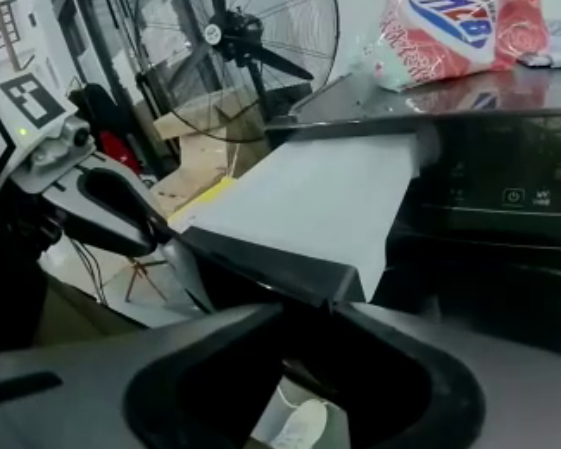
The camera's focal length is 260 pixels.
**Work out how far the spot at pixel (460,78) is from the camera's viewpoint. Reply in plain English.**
The spot at pixel (460,78) has a depth from the camera of 0.24 m.

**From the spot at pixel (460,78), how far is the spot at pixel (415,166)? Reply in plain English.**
The Euclidean distance from the spot at pixel (460,78) to the spot at pixel (415,166) measures 0.15 m.

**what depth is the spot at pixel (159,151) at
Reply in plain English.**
The camera is separated from the spot at pixel (159,151) by 2.88 m.

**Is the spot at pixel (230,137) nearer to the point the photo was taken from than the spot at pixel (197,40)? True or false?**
true

